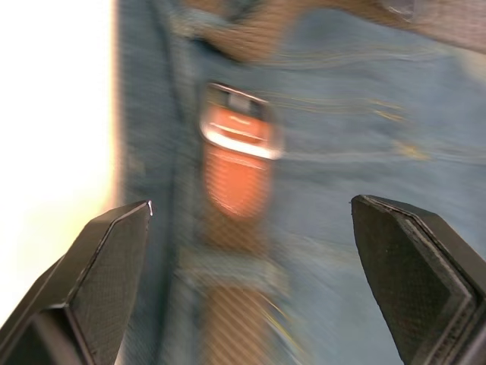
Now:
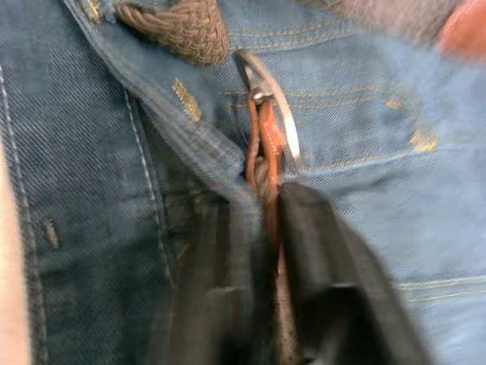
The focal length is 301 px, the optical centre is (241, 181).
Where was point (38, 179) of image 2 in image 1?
[146, 131]
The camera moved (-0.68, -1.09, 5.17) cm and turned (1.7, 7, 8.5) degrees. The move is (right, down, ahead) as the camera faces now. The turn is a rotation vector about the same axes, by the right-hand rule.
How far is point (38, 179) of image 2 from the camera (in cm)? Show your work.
Same point in image 1: (146, 131)
Lens distortion: small
Corrected for the turn = (146, 131) rotated by (-1.7, -7, -8.5) degrees = (98, 156)
Shift in x = 98 - 38 = 60 px
Pixels from centre = 98 - 241 = -143 px
Depth = (focal length * move right - pixels from centre * move ahead) / shift = (301 * (-0.68) - (-143) * 5.17) / 60 = (-204.68 - (-739.31)) / 60 = 534.63 / 60 = 8.9 cm
